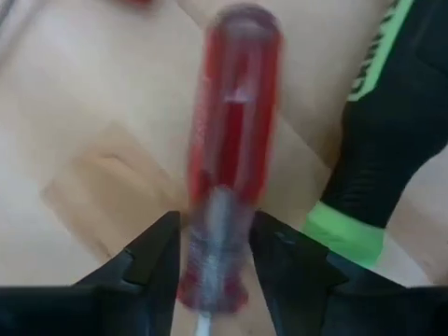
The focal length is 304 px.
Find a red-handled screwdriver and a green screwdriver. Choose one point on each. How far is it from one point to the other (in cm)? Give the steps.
Red-handled screwdriver: pixel (229, 140), depth: about 9.4 cm
Green screwdriver: pixel (393, 121), depth: about 8.2 cm
Difference in the image plane: about 4.4 cm
Depth difference = 9.4 - 8.2 = 1.2 cm
Total distance = sqrt(difference in the image plane^2 + depth difference^2) = sqrt(4.4^2 + 1.2^2) = 4.6 cm
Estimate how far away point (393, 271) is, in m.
0.11
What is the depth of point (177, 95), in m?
0.11
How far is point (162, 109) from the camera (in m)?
0.11
